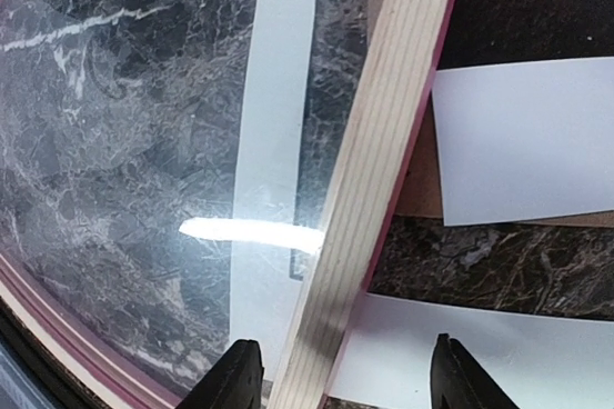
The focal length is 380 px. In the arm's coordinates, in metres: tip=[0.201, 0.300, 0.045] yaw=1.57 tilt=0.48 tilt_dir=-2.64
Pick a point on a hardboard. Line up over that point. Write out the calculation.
Hardboard: at (420, 197)
Where the gripper would land: (370, 311)
Gap right in the image: about 0.016 m
Gap up in the image: about 0.041 m
Image right, in the arm's axes = (cos(yaw), sin(yaw)) = (cos(1.57), sin(1.57)) = (0.001, 1.000)
Image up, in the arm's axes = (-sin(yaw), cos(yaw)) = (-1.000, 0.001)
Move = gap right * image right + gap up * image up = 0.016 * (0.001, 1.000) + 0.041 * (-1.000, 0.001) = (-0.041, 0.016) m
New position = tip + move = (0.201, 0.300) + (-0.041, 0.016) = (0.160, 0.316) m
Length of the move = sqrt((-0.041)^2 + 0.016^2) = 0.044 m
Lined up already (within 0.02 m)? 0.044 >= 0.02, so no
